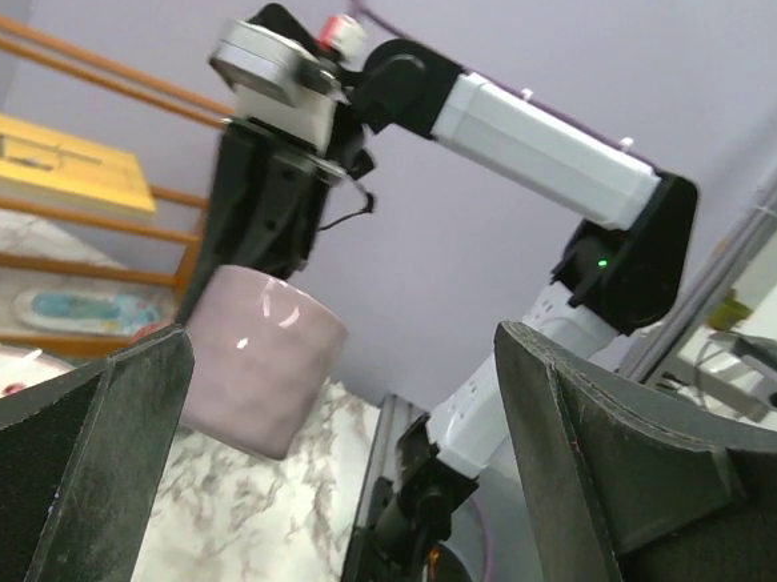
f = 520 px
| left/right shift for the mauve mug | left: 4.4 cm |
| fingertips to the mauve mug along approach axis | 6.3 cm |
